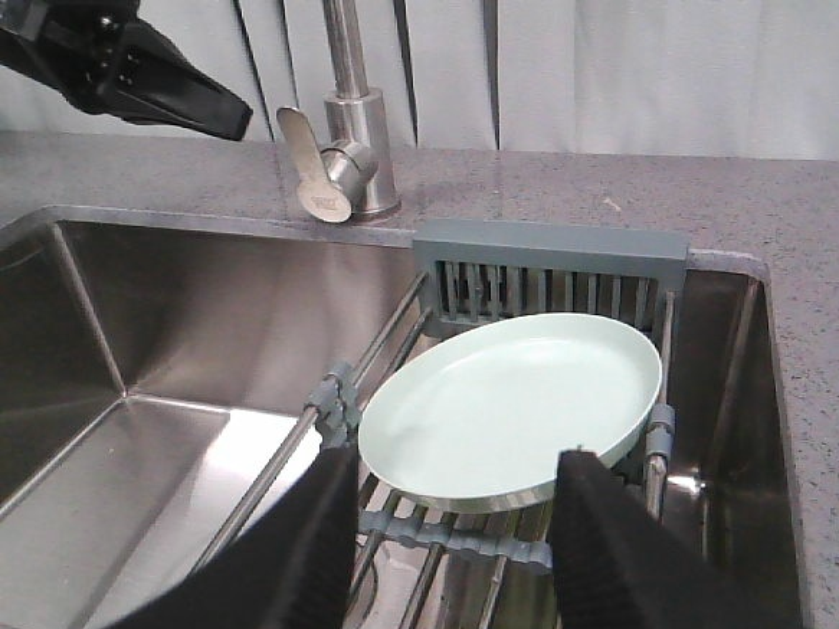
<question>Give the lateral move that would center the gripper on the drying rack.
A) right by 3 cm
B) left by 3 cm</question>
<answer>A</answer>
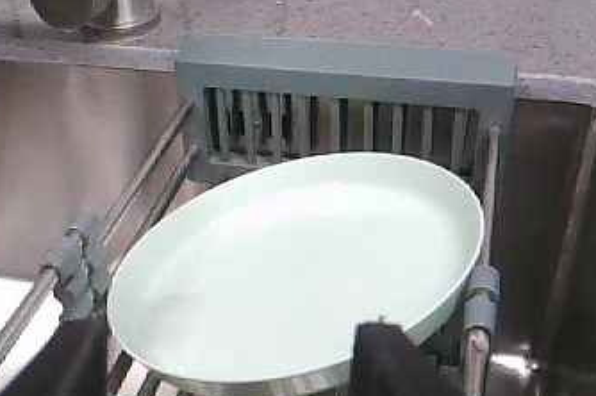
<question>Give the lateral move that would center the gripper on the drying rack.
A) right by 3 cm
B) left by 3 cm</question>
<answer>A</answer>
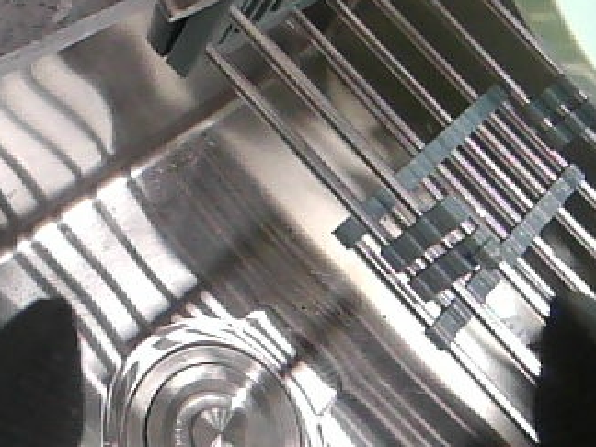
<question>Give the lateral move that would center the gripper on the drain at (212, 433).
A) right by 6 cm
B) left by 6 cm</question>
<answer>B</answer>
